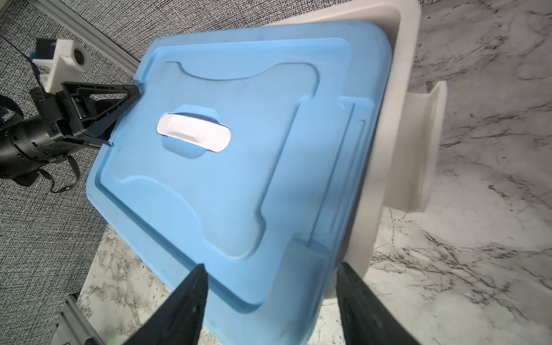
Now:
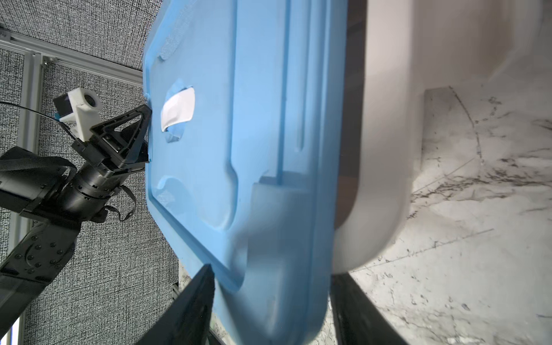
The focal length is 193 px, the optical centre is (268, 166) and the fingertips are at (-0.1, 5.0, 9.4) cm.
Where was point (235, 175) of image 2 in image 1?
[264, 222]
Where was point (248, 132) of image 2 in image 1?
[287, 198]
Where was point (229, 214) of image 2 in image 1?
[250, 250]
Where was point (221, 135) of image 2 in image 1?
[256, 184]
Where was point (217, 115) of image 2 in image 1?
[255, 166]
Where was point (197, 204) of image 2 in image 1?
[202, 227]
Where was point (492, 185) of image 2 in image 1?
[395, 263]
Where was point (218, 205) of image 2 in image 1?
[237, 239]
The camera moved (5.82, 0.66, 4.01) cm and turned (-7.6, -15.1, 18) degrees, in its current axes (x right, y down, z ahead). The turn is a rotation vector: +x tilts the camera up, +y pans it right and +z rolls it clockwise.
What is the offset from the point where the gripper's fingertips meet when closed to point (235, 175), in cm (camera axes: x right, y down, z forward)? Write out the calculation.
Same point in image 1: (264, 222)
Lens distortion: small
Corrected for the turn = (264, 222) rotated by (7.6, 15.1, -18) degrees = (328, 188)
Parallax in x = 328 - 235 = 93 px
Pixels from centre = 328 - 268 = 60 px
Depth = (focal length * move right - pixels from centre * move ahead) / parallax = (193 * 5.82 - 60 * 4.01) / 93 = (1123.26 - 240.6) / 93 = 882.66 / 93 = 9.5 cm
Right of the camera = (x - centre x) * depth / focal length = (235 - 268) * 9.5 / 193 = -1.6 cm
Down from the camera = (y - centre y) * depth / focal length = (175 - 166) * 9.5 / 193 = 0.4 cm
Offset = (right, down, depth) - fingertips = (-1.6, 0.4, 9.5) - (-0.1, 5.0, 9.4) = (-1.5, -4.6, 0.1) cm
Between the fingers? no
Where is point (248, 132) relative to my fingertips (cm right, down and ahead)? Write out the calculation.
Same point in image 1: (287, 198)
Lens distortion: small
Corrected for the turn = (287, 198) rotated by (7.6, 15.1, -18) degrees = (345, 158)
Parallax in x = 345 - 248 = 97 px
Pixels from centre = 345 - 268 = 77 px
Depth = (focal length * move right - pixels from centre * move ahead) / parallax = (193 * 5.82 - 77 * 4.01) / 97 = (1123.26 - 308.77) / 97 = 814.49 / 97 = 8.4 cm
Right of the camera = (x - centre x) * depth / focal length = (248 - 268) * 8.4 / 193 = -0.9 cm
Down from the camera = (y - centre y) * depth / focal length = (132 - 166) * 8.4 / 193 = -1.5 cm
Offset = (right, down, depth) - fingertips = (-0.9, -1.5, 8.4) - (-0.1, 5.0, 9.4) = (-0.8, -6.5, -1.0) cm
Between the fingers? no
